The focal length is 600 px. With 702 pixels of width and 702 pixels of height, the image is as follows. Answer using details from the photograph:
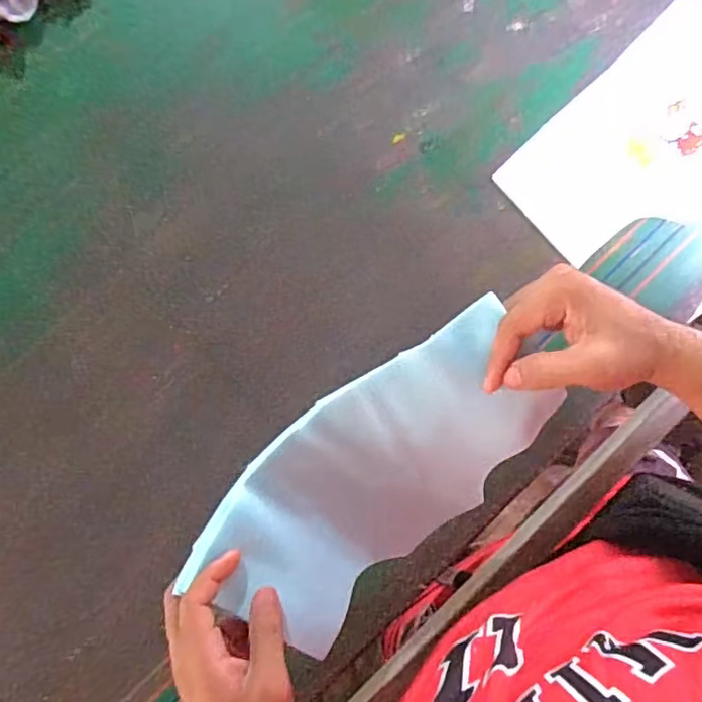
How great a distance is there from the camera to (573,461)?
579 mm

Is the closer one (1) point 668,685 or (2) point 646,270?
(1) point 668,685

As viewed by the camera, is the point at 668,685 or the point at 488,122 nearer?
the point at 668,685

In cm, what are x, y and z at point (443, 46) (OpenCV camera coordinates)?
(9.6, -29.1, 59.1)

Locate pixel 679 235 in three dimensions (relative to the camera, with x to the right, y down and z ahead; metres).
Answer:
(0.335, -0.114, 0.574)

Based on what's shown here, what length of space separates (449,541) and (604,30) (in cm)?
53.2

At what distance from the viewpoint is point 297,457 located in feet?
1.50

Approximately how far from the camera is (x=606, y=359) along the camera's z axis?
1.168ft

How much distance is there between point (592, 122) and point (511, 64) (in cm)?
9.8

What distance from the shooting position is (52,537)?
2.488 feet

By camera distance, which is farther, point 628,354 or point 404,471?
point 404,471

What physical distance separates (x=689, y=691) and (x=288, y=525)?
11.85 inches

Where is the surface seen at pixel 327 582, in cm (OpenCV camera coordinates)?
(-1.4, 18.2, 45.7)

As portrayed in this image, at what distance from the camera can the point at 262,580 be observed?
441mm

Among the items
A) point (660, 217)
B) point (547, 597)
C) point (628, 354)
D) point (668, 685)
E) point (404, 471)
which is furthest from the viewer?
point (660, 217)

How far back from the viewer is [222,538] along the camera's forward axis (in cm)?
43.7

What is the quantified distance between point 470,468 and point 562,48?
1.393 ft

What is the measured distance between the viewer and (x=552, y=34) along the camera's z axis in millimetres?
589

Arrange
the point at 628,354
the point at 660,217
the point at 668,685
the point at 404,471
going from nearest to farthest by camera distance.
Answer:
the point at 668,685 < the point at 628,354 < the point at 404,471 < the point at 660,217

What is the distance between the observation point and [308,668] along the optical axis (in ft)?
1.80

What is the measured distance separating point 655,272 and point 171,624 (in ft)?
1.73

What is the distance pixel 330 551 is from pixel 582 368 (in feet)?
0.79

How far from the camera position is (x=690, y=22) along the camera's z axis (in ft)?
1.93
